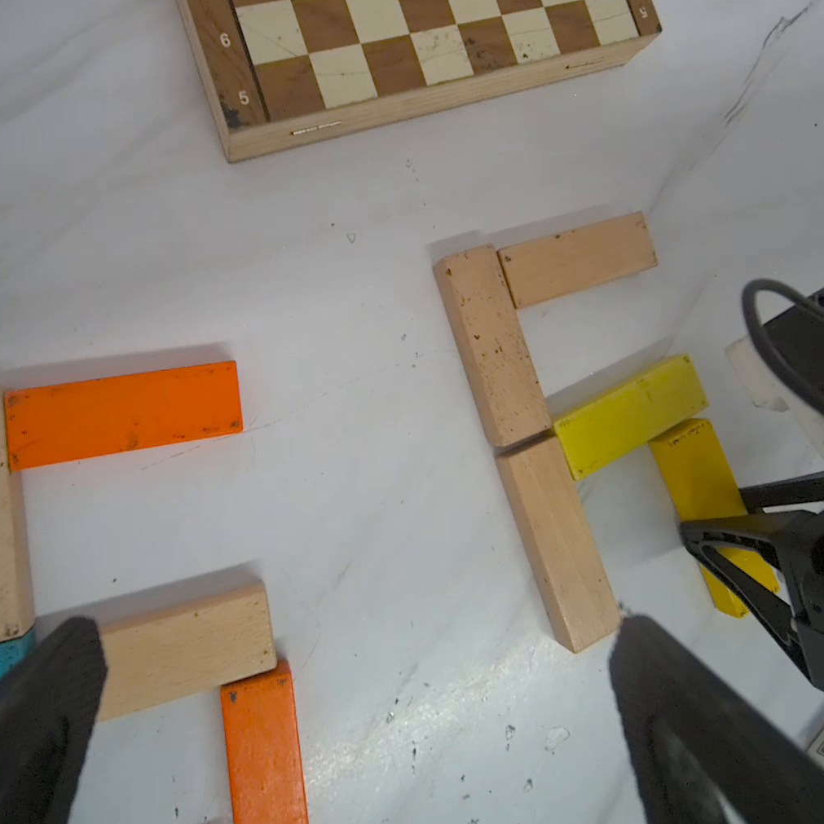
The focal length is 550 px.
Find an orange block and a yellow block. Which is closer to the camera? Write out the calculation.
Orange block: at (66, 422), depth ≈ 21.8 cm
Yellow block: at (658, 398), depth ≈ 28.2 cm
Comparison: 21.8 < 28.2
Answer: orange block
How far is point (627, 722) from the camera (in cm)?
9.3
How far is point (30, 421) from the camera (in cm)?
21.5
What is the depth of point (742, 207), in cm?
32.9
